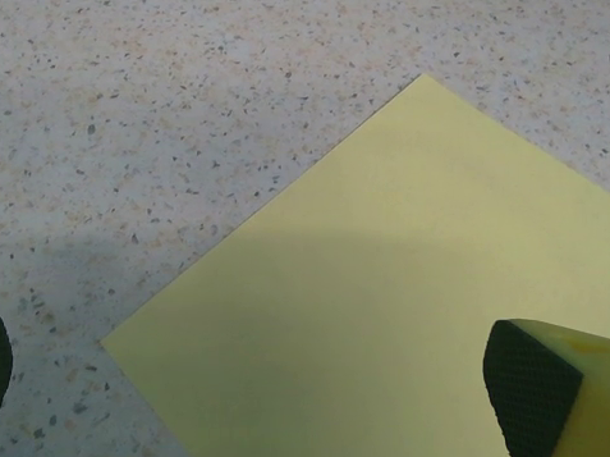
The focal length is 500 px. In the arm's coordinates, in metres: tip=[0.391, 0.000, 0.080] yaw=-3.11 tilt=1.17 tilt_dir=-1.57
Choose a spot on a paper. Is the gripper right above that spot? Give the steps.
Paper: pixel (431, 291)
Spot straight below the gripper: (228, 426)
Error right in the picture ≈ 0.070 m
Error up in the picture ≈ 0.046 m
Picture right, in the arm's axes = (cos(yaw), sin(yaw)) = (cos(-3.11), sin(-3.11)) = (-1.000, -0.032)
Picture up, in the arm's axes = (-sin(yaw), cos(yaw)) = (0.032, -1.000)
Move = error right · picture right + error up · picture up = 0.070 · (-1.000, -0.032) + 0.046 · (0.032, -1.000) = (-0.069, -0.048) m
Target = tip + move = (0.391, 0.000) + (-0.069, -0.048) = (0.322, -0.048) m
Distance to move = √((-0.069)² + (-0.048)²) = 0.084 m
Lined up (within 0.02 m)? 0.084 ≥ 0.02, so no
